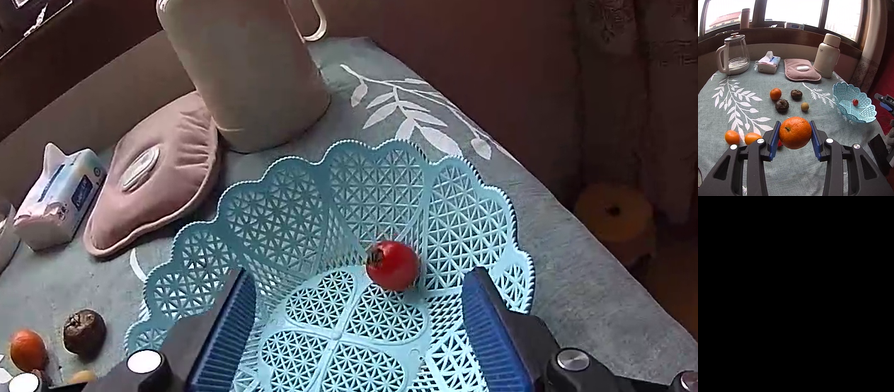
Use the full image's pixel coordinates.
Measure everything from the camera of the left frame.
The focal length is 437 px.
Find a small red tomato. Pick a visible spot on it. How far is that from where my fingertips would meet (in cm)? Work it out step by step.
Where the fingertips would meet: at (359, 288), depth: about 12.9 cm
Small red tomato: at (392, 265), depth: about 23.7 cm
Ahead = object depth - fingertip depth = 23.7 - 12.9 = 10.8 cm
Right of the fingertips: about 2.0 cm
Down from the fingertips: about 1.7 cm
Distance = sqrt(ahead^2 + right^2 + down^2) = sqrt(10.8^2 + 2.0^2 + 1.7^2) = 11.1 cm
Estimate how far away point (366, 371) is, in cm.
21.0
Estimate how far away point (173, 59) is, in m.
0.61
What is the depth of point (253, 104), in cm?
40.3
